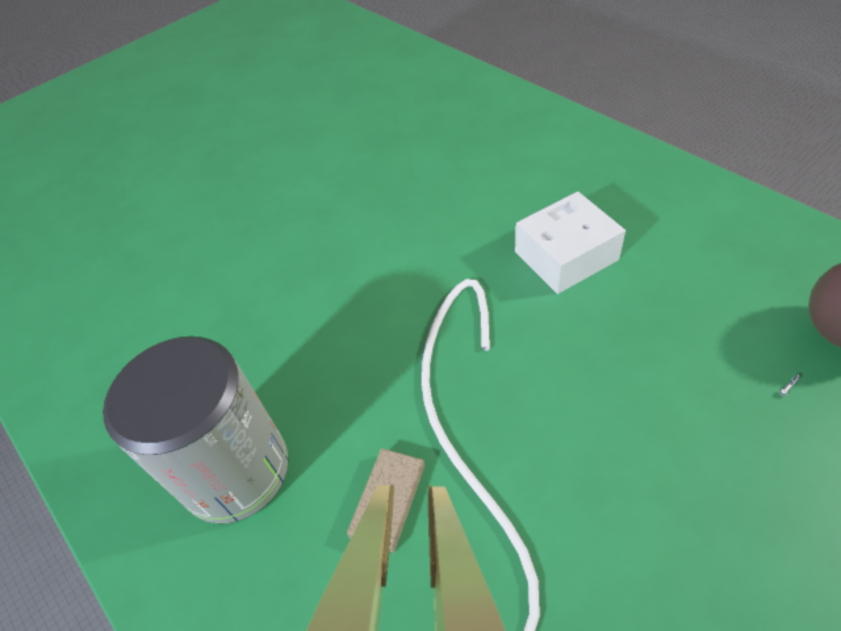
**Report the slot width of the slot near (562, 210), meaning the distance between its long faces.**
0.5 inches

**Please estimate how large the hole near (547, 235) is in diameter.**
0.4 inches

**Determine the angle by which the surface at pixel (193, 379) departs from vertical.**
90°

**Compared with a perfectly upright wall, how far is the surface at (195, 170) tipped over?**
90°

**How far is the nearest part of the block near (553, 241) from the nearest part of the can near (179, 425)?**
9.3 inches

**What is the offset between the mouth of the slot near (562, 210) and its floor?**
0.2 inches

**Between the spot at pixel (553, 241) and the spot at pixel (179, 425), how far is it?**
11.8 inches

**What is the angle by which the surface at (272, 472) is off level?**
90°

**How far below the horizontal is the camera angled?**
52°

